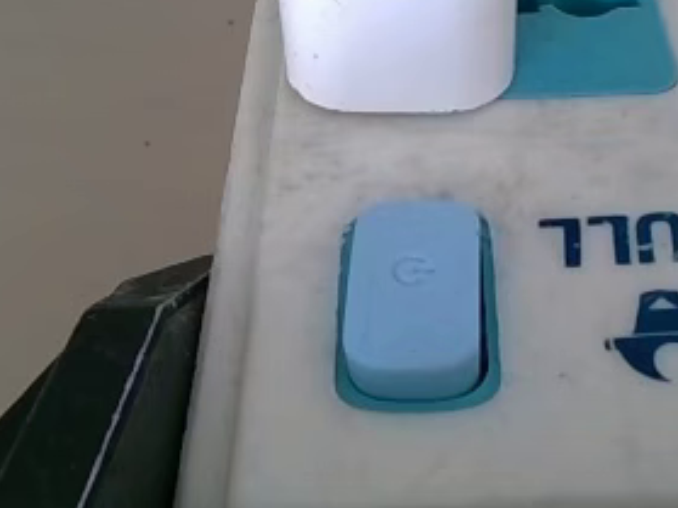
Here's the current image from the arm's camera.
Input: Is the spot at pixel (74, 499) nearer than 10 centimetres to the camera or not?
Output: Yes.
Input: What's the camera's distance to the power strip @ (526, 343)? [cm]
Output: 7.6 centimetres.
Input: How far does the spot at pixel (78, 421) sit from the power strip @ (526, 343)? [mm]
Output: 34 millimetres.
